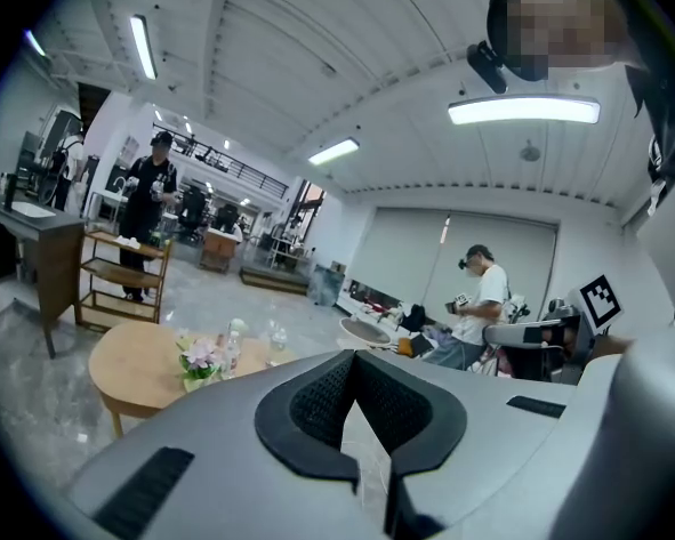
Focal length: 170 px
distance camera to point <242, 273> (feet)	11
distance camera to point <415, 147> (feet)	6
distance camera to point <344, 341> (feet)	6
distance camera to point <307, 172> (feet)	12
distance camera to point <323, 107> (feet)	6
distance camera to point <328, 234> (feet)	15
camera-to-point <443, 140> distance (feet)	5
